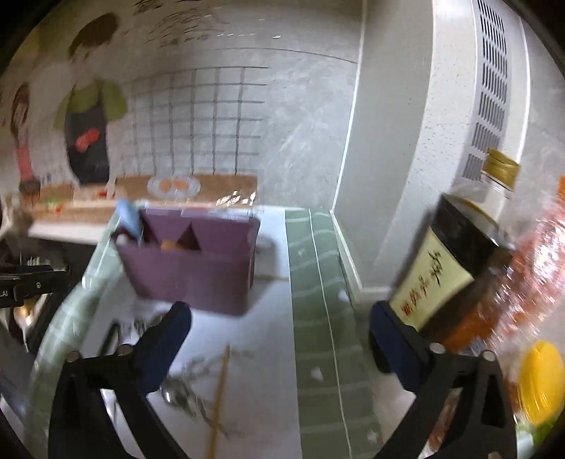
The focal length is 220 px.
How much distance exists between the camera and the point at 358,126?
289 mm

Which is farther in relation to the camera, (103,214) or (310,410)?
(103,214)

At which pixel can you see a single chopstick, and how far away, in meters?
(220, 399), 0.180 meters

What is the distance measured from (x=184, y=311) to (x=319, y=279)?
236mm

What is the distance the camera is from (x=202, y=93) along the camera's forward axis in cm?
27.7

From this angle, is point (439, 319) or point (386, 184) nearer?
point (439, 319)

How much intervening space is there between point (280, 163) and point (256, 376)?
1.064 feet

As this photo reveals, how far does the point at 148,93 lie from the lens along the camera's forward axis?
26.1 cm

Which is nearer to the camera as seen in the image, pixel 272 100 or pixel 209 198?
pixel 272 100

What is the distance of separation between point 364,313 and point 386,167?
18.6 centimetres

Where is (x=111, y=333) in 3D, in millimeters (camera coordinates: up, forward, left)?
(-129, 210, 236)

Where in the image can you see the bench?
(321, 329)

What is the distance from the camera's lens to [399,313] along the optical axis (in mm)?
201

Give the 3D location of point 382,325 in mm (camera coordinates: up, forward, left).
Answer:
(-40, 89, -47)

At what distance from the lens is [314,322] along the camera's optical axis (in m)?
0.270

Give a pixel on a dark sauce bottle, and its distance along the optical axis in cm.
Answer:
(448, 268), 13.6 cm

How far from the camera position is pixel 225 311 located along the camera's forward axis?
26.5cm

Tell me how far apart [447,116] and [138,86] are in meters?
0.451

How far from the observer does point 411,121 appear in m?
0.158

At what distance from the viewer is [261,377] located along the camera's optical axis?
21.0cm
